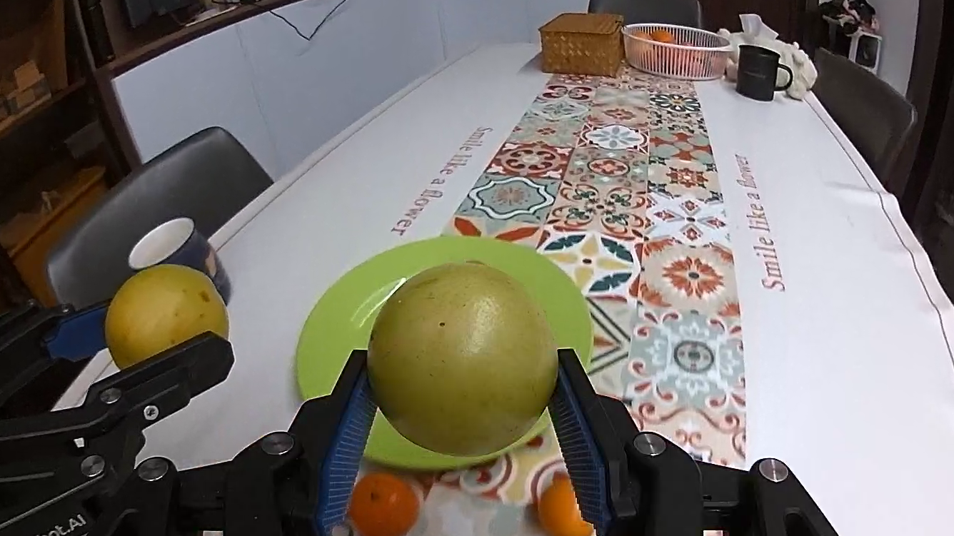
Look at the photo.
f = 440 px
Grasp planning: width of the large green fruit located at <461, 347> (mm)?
I'd put it at 43 mm.
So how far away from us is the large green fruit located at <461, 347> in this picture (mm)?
Close to 86 mm.
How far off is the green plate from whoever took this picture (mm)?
Approximately 346 mm.
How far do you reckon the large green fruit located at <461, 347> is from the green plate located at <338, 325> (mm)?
Approximately 283 mm.
